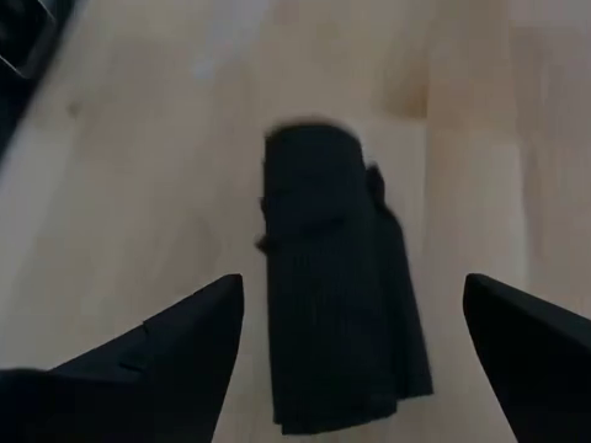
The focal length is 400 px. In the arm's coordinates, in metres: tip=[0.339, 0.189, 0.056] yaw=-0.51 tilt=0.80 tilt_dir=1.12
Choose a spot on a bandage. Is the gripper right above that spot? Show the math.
Bandage: pixel (336, 271)
Going straight down, the gripper lands at: (351, 306)
Error right in the picture ≈ -0.004 m
Error up in the picture ≈ 0.011 m
Picture right, in the arm's axes = (cos(yaw), sin(yaw)) = (cos(-0.51), sin(-0.51)) = (0.873, -0.488)
Picture up, in the arm's axes = (-sin(yaw), cos(yaw)) = (0.488, 0.873)
Move = error right * picture right + error up * picture up = -0.004 * (0.873, -0.488) + 0.011 * (0.488, 0.873) = (0.002, 0.012) m
New position = tip + move = (0.339, 0.189) + (0.002, 0.012) = (0.341, 0.201) m
Length of the move = sqrt(0.002^2 + 0.012^2) = 0.012 m
Lined up (within 0.02 m)? 0.012 < 0.02, so yes
